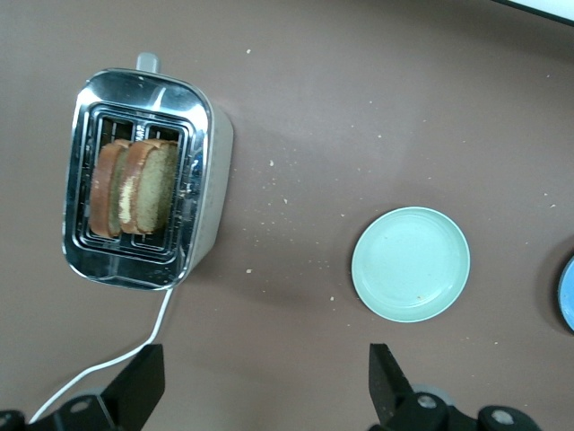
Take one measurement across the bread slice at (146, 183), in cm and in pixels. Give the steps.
True size ~ 10.2 cm
Edges: (139, 233), (154, 139)
Size in the image = sqrt((154 - 139)**2 + (233 - 139)**2) = 95 px
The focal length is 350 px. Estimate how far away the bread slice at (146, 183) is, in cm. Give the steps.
Distance from the camera = focal length * true size / size in the image = 350 * 10.2 / 95 = 37.6 cm
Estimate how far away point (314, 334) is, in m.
0.611
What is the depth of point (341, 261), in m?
0.594
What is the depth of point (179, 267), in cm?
40.8
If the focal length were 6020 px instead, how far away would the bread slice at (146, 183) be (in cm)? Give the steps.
Distance from the camera = focal length * true size / size in the image = 6020 * 10.2 / 95 = 646.4 cm
